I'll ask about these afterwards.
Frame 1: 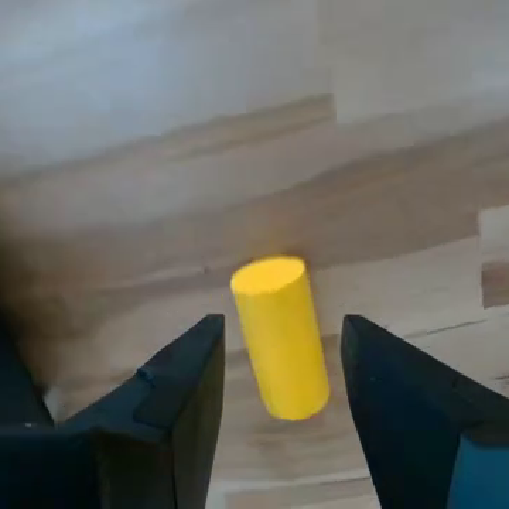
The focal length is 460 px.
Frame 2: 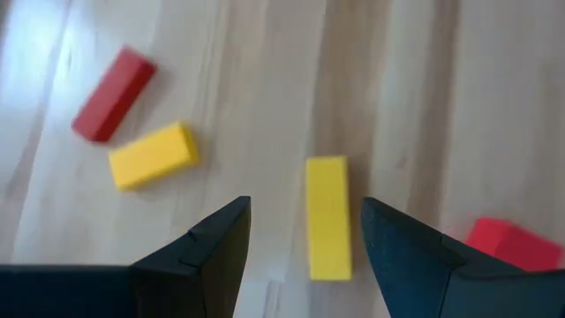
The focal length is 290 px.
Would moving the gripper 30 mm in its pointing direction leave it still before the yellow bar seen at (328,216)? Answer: yes
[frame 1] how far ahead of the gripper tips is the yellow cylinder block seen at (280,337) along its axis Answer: 60 mm
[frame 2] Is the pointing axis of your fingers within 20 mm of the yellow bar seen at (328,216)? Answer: no
